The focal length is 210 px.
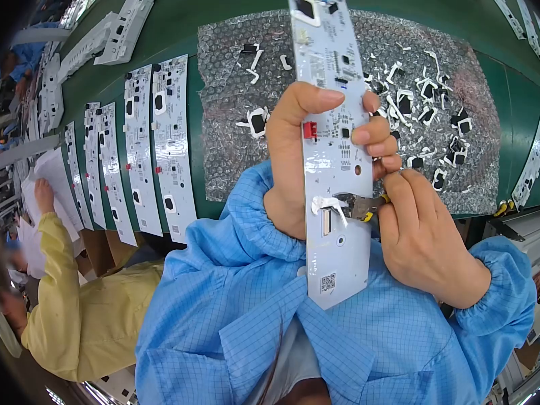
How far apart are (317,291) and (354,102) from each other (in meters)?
0.159

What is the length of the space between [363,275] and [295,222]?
0.307 feet

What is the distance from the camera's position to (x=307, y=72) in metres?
0.126

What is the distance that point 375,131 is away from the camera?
0.458 ft

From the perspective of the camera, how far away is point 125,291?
1.735 feet

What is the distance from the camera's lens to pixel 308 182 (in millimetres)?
138

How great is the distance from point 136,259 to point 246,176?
96.7 cm

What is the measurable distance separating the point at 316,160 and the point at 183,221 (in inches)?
11.75

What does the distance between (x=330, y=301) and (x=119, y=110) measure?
46.7cm

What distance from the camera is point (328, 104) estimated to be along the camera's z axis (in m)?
0.108

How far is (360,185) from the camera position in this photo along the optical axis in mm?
160

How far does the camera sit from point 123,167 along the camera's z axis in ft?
1.140

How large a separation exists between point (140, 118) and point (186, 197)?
0.572ft

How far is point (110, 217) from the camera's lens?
16.20 inches

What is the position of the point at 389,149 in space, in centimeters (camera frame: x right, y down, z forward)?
(9.8, -4.5, 14.8)

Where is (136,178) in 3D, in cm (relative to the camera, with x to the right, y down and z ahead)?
(-26.6, -4.6, 35.1)

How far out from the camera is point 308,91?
0.109 metres

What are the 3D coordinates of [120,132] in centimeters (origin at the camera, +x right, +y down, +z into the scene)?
(-30.2, -13.8, 31.7)
